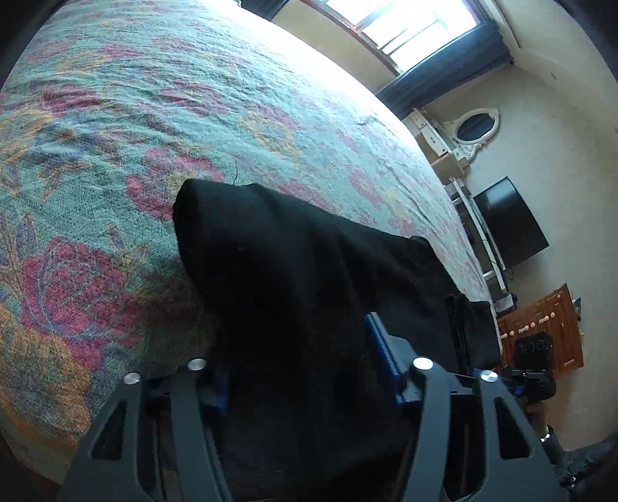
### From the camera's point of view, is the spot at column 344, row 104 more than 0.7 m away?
nope

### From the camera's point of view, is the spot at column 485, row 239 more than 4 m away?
nope

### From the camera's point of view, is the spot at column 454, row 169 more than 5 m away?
nope

